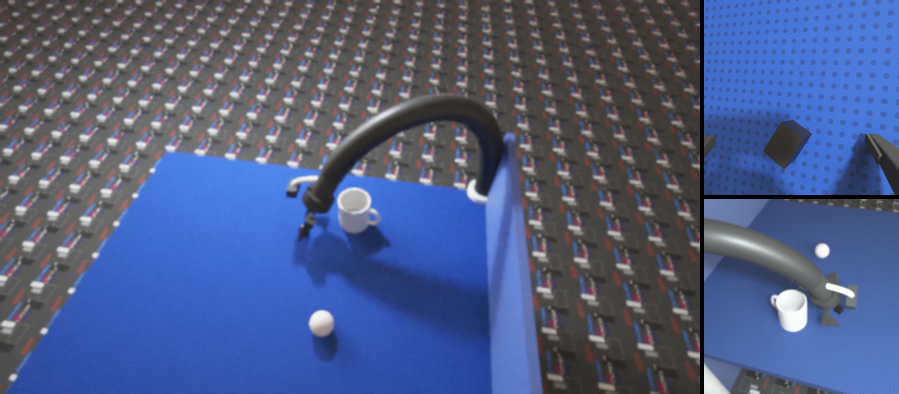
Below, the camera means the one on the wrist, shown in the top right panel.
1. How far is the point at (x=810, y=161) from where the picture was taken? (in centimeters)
About 12.4 centimeters
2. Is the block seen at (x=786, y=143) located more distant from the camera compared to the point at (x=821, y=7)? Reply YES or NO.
NO
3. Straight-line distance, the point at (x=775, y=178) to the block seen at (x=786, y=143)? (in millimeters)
About 45 millimeters
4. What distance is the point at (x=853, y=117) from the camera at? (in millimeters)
About 116 millimeters
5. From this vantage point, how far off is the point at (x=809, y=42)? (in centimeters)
About 13.0 centimeters
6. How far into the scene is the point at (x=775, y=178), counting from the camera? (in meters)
About 0.133 meters
